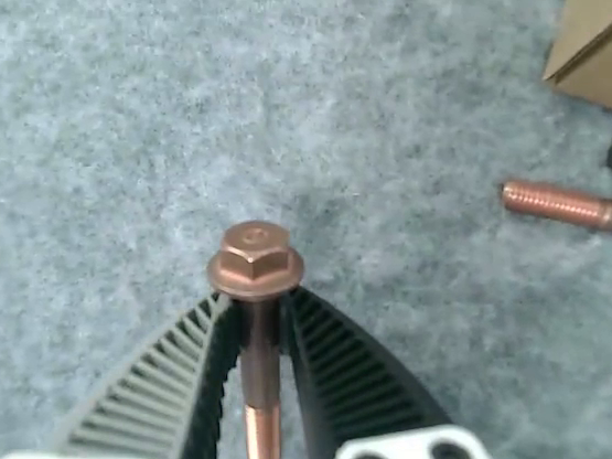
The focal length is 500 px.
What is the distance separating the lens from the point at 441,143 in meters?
0.170

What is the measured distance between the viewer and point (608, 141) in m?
0.171

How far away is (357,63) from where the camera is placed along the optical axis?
0.173 meters

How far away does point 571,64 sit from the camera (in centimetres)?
16.2

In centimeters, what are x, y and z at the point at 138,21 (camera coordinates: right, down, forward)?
(-5.8, -7.2, 17.4)

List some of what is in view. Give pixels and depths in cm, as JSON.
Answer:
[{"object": "loose bolt", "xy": [575, 207], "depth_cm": 16.3}, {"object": "copper bolt", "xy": [257, 266], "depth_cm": 11.5}]

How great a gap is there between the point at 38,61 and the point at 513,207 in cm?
16.9

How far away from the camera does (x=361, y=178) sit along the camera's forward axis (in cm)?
16.7

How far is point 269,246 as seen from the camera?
0.117 meters

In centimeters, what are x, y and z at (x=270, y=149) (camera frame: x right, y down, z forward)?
(-1.2, -2.7, 16.8)

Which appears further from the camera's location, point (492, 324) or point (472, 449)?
point (492, 324)

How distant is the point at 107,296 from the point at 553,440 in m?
0.153

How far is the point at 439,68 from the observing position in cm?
17.4

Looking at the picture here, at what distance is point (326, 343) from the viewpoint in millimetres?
106

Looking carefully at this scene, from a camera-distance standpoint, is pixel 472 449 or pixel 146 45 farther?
pixel 146 45

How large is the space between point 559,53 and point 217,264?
0.134 metres

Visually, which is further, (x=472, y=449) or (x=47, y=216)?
(x=47, y=216)

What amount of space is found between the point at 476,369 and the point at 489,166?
6.8cm
